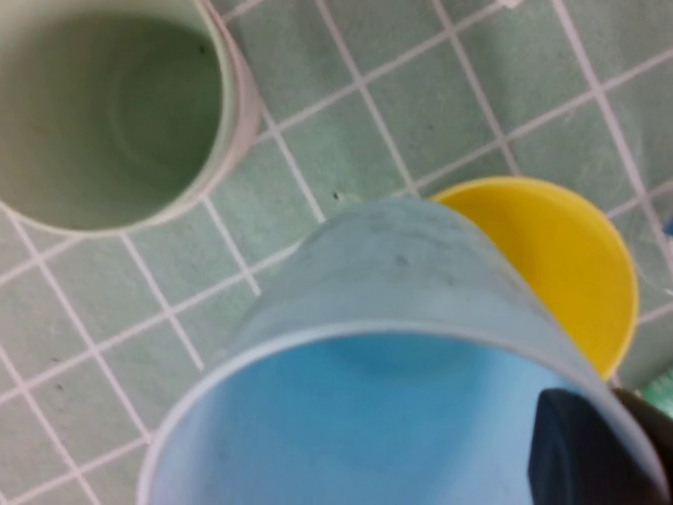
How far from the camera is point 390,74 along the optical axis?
25.6 cm

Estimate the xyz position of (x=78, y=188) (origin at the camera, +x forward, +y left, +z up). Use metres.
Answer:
(0.203, 0.080, 0.023)

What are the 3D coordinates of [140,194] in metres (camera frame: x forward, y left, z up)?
(0.234, 0.069, 0.024)

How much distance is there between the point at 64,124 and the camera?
215 millimetres

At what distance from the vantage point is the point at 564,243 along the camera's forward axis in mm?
242

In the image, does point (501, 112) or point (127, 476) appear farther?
point (127, 476)

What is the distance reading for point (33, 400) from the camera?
30.7 cm

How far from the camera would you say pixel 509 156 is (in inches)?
10.25

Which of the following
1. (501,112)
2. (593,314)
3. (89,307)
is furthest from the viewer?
(89,307)

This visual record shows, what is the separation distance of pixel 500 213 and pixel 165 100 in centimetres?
14.6

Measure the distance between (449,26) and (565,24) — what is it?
1.84 inches

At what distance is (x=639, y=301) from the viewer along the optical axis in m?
0.28

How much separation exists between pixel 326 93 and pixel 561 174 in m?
0.10

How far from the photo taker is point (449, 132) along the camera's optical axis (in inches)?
10.18

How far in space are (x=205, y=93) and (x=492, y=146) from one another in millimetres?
120

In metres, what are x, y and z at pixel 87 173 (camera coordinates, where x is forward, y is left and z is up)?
(0.218, 0.082, 0.030)

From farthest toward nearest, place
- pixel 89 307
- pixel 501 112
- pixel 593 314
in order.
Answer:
pixel 89 307, pixel 501 112, pixel 593 314

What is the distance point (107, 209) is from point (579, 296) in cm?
16.7

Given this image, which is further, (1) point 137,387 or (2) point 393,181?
(1) point 137,387

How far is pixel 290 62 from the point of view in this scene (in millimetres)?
257

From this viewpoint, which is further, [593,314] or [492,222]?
[492,222]

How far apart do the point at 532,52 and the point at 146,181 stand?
161 millimetres

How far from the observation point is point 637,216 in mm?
274
